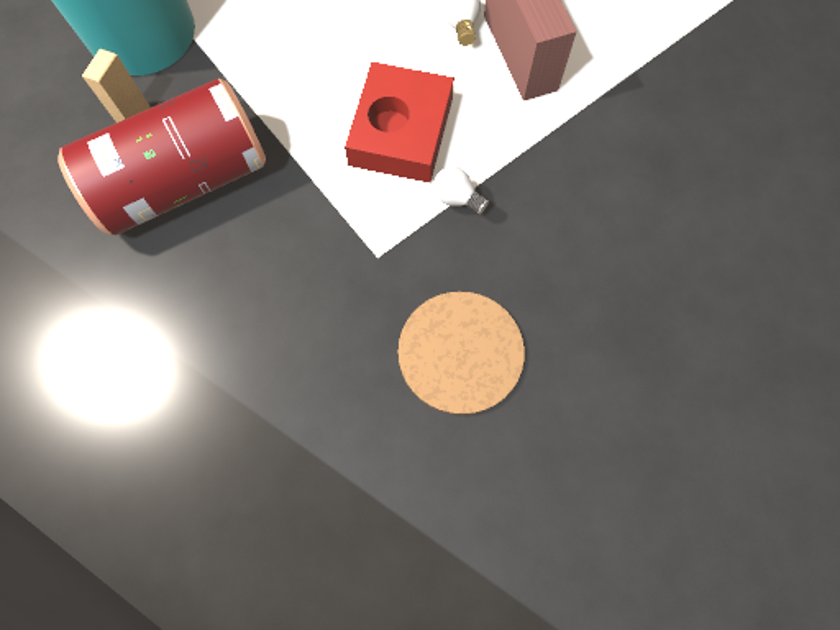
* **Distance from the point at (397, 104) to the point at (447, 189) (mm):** 82
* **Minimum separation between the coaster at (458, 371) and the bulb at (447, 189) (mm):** 57
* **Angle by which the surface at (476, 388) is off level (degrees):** 0
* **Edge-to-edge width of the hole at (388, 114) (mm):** 30
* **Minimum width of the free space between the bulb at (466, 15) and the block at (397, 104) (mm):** 41
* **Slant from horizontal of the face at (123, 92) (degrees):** 90
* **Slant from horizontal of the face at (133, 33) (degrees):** 88
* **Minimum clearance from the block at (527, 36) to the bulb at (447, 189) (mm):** 86
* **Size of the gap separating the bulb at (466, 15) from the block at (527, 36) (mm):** 5
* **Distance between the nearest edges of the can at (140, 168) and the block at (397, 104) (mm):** 56
